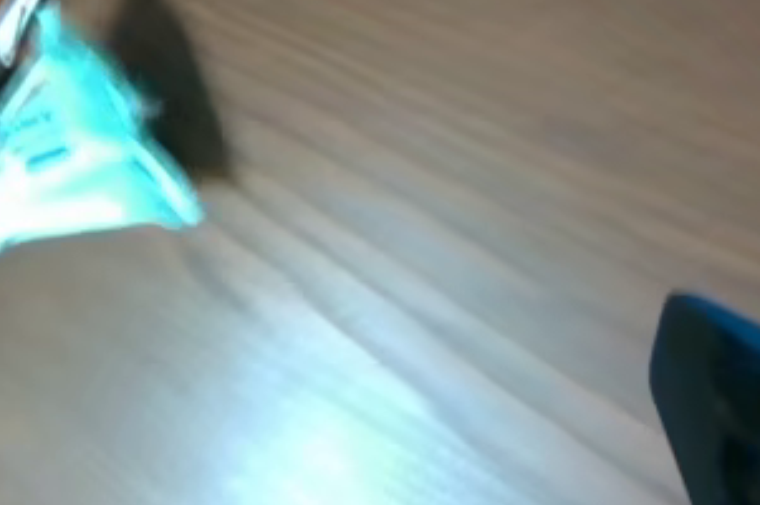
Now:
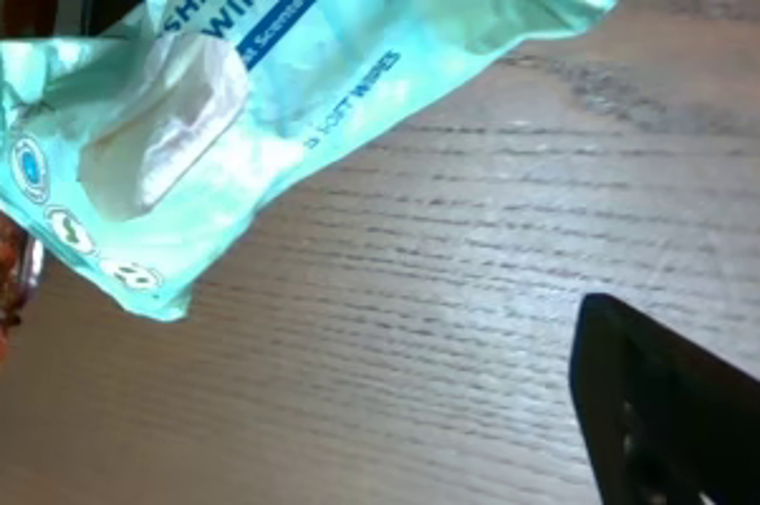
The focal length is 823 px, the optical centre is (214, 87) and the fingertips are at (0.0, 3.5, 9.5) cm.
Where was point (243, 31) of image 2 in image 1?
[27, 157]
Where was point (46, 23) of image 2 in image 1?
out of view
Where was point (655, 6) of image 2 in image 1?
[228, 232]
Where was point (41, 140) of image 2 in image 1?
out of view
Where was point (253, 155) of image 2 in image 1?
[11, 215]
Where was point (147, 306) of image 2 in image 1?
out of view
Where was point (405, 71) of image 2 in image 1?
[91, 208]
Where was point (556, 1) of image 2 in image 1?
[170, 210]
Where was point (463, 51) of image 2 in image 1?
[121, 212]
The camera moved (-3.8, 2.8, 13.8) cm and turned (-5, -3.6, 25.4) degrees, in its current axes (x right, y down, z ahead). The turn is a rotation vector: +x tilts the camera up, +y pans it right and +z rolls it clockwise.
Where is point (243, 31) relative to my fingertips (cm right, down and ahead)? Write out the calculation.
In image 1: (27, 157)
Lens distortion: small
With the camera's turn undone = (27, 157) rotated by (5, 3.6, -25.4) degrees = (112, 148)
Disparity in x = 112 − 243 = -131 px
Pixels from centre = 112 − 214 = -102 px
Depth = (focal length × move right − pixels from centre × move ahead) ÷ disparity = (823 × (-3.8) − (-102) × 13.8) ÷ (-131) = (-3127.4 − (-1407.6)) ÷ (-131) = -1719.8 ÷ (-131) = 13.1 cm
Right of the camera = (x − centre x) × depth ÷ focal length = (243 − 214) × 13.1 ÷ 823 = 0.5 cm
Down from the camera = (y − centre y) × depth ÷ focal length = (31 − 87) × 13.1 ÷ 823 = -0.9 cm
Offset = (right, down, depth) − fingertips = (0.5, -0.9, 13.1) − (0.0, 3.5, 9.5) = (0.5, -4.4, 3.6) cm
If I closed now, would that point be between the fingertips? no
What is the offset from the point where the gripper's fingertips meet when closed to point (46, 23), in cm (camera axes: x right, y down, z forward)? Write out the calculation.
In image 1: out of view, so can't triangulate
Depth by eye ≈ 18.6 cm
Right of the camera = (x − centre x) × depth ÷ focal length = (46 − 214) × 18.6 ÷ 823 = -3.8 cm
Down from the camera = (y − centre y) × depth ÷ focal length = (23 − 87) × 18.6 ÷ 823 = -1.4 cm
Offset = (right, down, depth) − fingertips = (-3.8, -1.4, 18.6) − (0.0, 3.5, 9.5) = (-3.8, -4.9, 9.1) cm
If I closed now, would that point be between the fingertips? no
